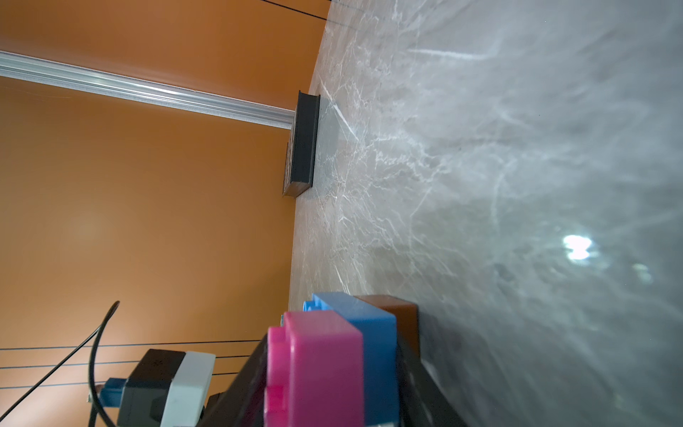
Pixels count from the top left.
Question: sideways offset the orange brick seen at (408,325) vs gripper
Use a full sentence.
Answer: In the left-right direction, the orange brick seen at (408,325) is displaced from the claw by 32 mm right.

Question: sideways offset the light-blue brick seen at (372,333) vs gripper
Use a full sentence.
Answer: In the left-right direction, the light-blue brick seen at (372,333) is displaced from the claw by 13 mm right.

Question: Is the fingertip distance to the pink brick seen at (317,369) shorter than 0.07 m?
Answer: yes

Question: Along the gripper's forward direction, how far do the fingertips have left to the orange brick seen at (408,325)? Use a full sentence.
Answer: The approach-axis offset between the TCP and the orange brick seen at (408,325) is 10 mm.

